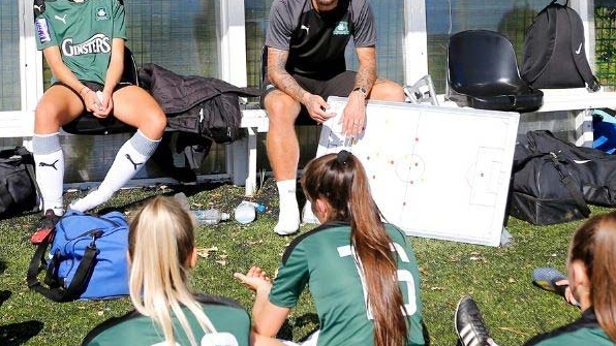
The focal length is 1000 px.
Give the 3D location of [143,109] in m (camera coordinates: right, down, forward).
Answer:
(-0.99, -0.38, 6.03)

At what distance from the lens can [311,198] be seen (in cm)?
358

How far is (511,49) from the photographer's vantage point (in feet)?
23.8

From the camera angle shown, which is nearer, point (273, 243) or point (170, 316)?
point (170, 316)

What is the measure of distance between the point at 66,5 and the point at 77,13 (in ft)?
0.26

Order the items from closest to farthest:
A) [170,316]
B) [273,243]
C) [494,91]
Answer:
[170,316] → [273,243] → [494,91]

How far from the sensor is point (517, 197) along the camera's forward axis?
614 centimetres

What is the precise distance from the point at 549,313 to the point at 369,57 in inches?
85.1

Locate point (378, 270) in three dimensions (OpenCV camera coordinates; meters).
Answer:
(0.23, 0.32, 3.28)

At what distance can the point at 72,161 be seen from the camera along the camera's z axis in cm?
694

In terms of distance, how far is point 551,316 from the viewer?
463 cm

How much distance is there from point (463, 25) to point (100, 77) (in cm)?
293

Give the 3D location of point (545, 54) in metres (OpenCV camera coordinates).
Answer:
(1.71, -0.86, 7.33)

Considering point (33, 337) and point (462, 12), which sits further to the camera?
point (462, 12)

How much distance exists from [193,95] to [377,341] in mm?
3457

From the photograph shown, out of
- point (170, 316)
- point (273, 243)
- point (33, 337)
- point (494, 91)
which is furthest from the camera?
point (494, 91)

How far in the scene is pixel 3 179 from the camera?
5.99 meters

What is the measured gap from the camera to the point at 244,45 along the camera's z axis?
23.3ft

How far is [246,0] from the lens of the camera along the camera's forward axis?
7233 millimetres

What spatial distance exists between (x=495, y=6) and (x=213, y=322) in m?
5.57

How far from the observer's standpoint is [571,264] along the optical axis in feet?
9.43

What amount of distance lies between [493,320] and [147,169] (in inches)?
123

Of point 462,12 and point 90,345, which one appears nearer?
point 90,345
